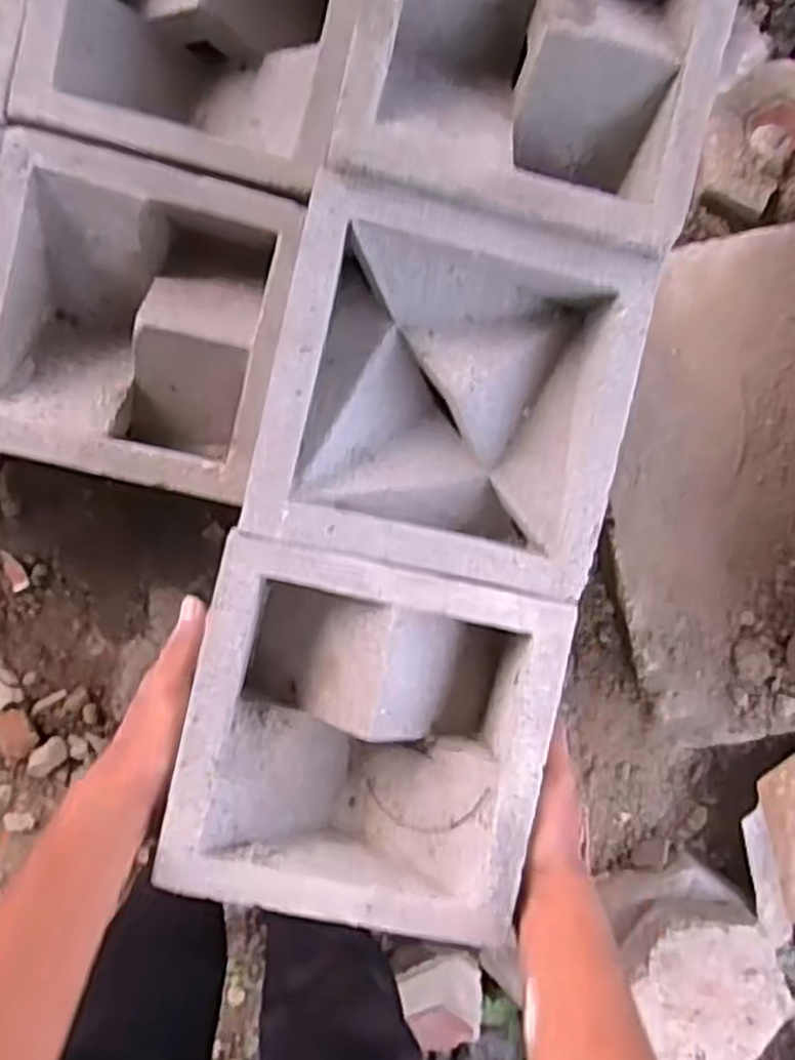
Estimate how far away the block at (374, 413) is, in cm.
47.5
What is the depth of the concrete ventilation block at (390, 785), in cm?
48.4
